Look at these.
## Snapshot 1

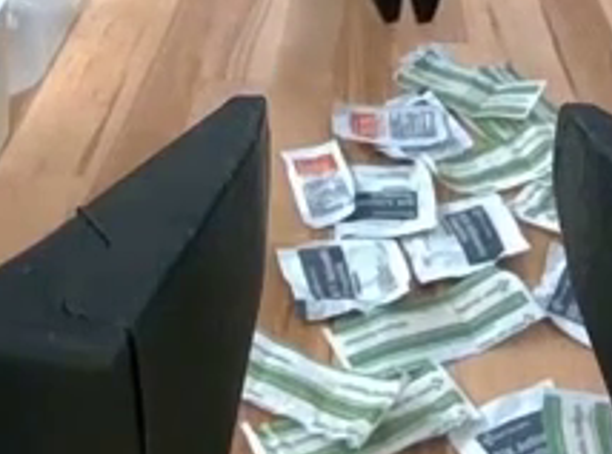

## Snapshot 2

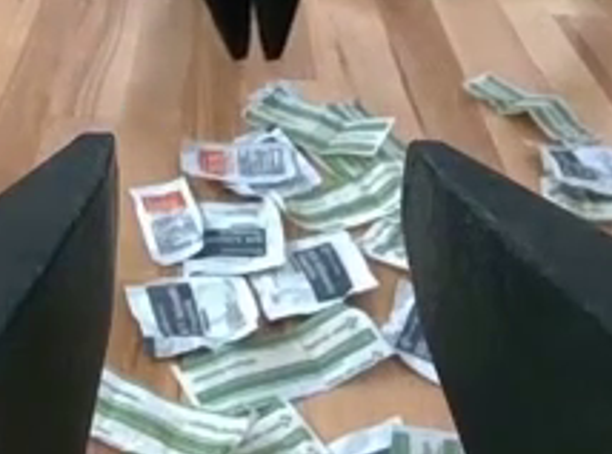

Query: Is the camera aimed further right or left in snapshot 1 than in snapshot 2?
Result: Left.
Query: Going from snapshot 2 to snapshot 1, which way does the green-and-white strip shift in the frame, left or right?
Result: Right.
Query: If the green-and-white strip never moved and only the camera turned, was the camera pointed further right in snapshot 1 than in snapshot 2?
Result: No.
